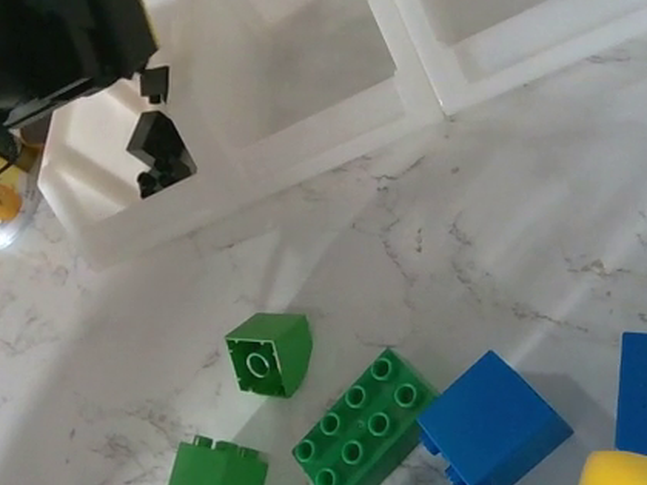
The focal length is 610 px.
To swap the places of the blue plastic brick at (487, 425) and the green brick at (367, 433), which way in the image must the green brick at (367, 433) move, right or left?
right
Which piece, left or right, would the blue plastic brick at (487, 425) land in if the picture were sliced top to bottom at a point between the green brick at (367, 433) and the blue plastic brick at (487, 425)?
right
